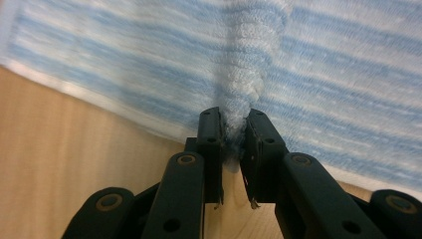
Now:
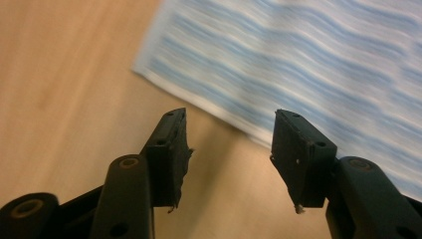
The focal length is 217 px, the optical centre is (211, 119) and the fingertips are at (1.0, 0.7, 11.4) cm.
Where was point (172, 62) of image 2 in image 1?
[34, 45]
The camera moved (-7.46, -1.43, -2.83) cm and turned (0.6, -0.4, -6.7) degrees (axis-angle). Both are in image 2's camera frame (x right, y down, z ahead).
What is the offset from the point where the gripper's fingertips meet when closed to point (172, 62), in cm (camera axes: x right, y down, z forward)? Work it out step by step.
Same point in image 1: (34, 45)
Lens distortion: small
Without the rotation = (34, 45) rotated by (-0.6, 0.4, 6.7) degrees = (47, 28)
Disparity in x = 47 - 172 = -125 px
Pixels from centre = 47 - 211 = -164 px
Depth = (focal length * move right - pixels from centre * move ahead) / disparity = (217 * (-7.46) - (-164) * (-2.83)) / (-125) = (-1618.82 - 464.12) / (-125) = -2082.94 / (-125) = 16.7 cm
Right of the camera = (x - centre x) * depth / focal length = (172 - 211) * 16.7 / 217 = -3.0 cm
Down from the camera = (y - centre y) * depth / focal length = (62 - 119) * 16.7 / 217 = -4.4 cm
Offset = (right, down, depth) - fingertips = (-3.0, -4.4, 16.7) - (1.0, 0.7, 11.4) = (-4.0, -5.1, 5.3) cm
Between the fingers? no
